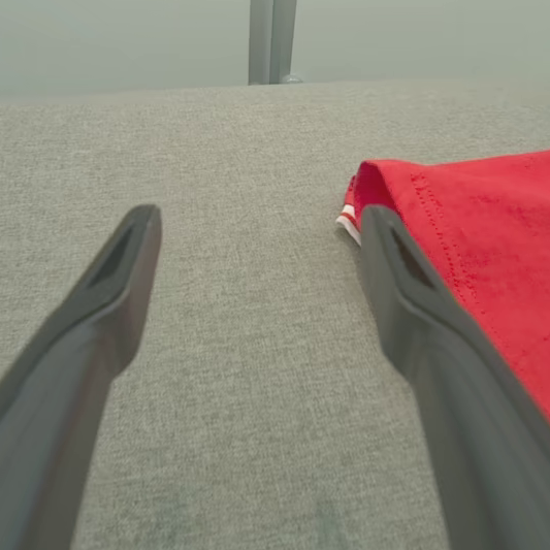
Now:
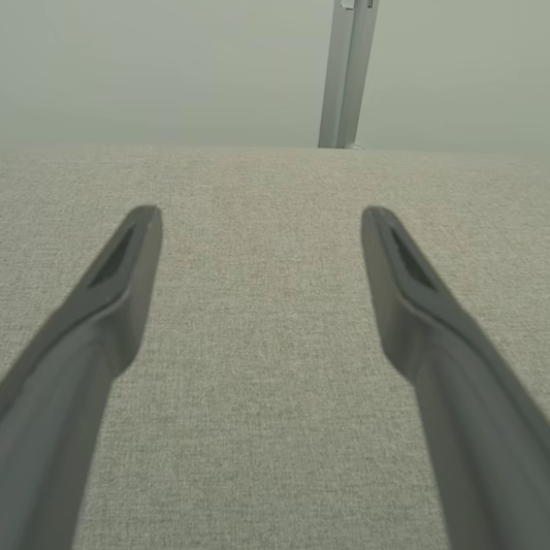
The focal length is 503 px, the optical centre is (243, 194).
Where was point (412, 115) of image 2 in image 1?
[351, 36]
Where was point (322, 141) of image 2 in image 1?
[253, 74]
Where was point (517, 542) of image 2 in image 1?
on the gripper
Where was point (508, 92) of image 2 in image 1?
[456, 4]
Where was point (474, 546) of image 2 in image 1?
on the gripper
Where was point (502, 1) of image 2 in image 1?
out of view
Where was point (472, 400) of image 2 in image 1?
on the gripper
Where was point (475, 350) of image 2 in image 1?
on the gripper
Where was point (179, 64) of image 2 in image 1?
out of view
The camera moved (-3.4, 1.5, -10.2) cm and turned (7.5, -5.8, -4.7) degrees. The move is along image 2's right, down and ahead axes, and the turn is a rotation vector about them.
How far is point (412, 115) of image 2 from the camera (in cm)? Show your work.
Match in image 1: (351, 36)
Lens distortion: small
Corrected for the turn = (351, 36) rotated by (-7.5, 5.8, 4.7) degrees = (411, 114)
Disparity in x = 411 - 412 = -1 px, too small to triangulate
Depth ≈ 85.3 cm
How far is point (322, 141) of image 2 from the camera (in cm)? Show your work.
Match in image 1: (253, 74)
Lens distortion: small
Corrected for the turn = (253, 74) rotated by (-7.5, 5.8, 4.7) degrees = (310, 144)
Disparity in x = 310 - 322 = -12 px
Pixels from centre = 310 - 243 = 67 px
Depth = (focal length × move right - pixels from centre × move ahead) / disparity = (503 × (-3.4) - 67 × (-10.2)) / (-12) = (-1710.2 - (-683.4)) / (-12) = -1026.8 / (-12) = 85.6 cm
